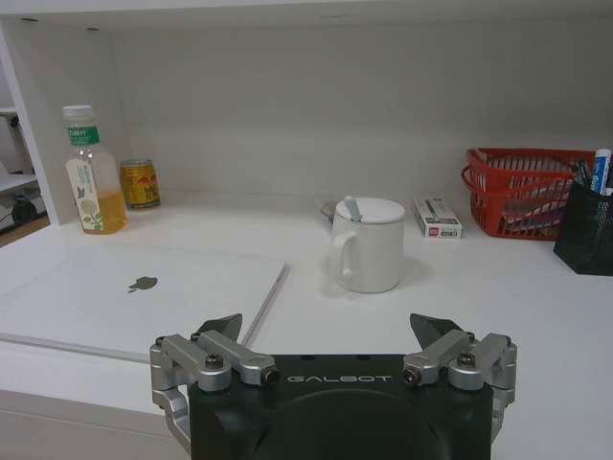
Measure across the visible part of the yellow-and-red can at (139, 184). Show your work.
Actual size ≈ 9.1 cm
Opposite edges: (136, 161), (143, 208)
Size in the image = √((143 − 136)² + (208 − 161)²) = 48 px
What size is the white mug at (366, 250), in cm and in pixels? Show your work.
Actual size ≈ 11.9 cm
Opposite edges: (364, 293), (369, 198)
Size in the image = √((369 − 364)² + (293 − 198)²) = 95 px
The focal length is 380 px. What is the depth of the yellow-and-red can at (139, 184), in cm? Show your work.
Distance from the camera = focal length × actual size ÷ size in the image = 380 × 9.1 ÷ 48 = 72.0 cm
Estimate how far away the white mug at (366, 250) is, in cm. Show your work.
Distance from the camera = focal length × actual size ÷ size in the image = 380 × 11.9 ÷ 95 = 47.6 cm
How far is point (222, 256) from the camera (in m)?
0.528
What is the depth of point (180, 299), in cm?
43.0
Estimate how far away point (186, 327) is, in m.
0.385
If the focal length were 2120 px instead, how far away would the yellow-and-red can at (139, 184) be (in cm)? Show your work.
Distance from the camera = focal length × actual size ÷ size in the image = 2120 × 9.1 ÷ 48 = 401.9 cm
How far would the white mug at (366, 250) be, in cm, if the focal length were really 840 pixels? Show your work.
Distance from the camera = focal length × actual size ÷ size in the image = 840 × 11.9 ÷ 95 = 105.2 cm
